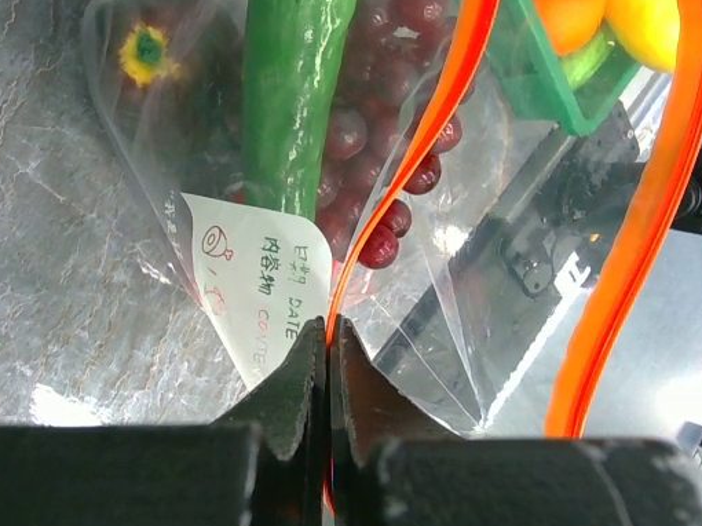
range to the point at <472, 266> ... 0.444 meters
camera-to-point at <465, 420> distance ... 0.466 meters
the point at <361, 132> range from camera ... 0.229 meters
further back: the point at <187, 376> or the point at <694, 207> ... The point at <694, 207>
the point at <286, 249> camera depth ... 0.170 meters
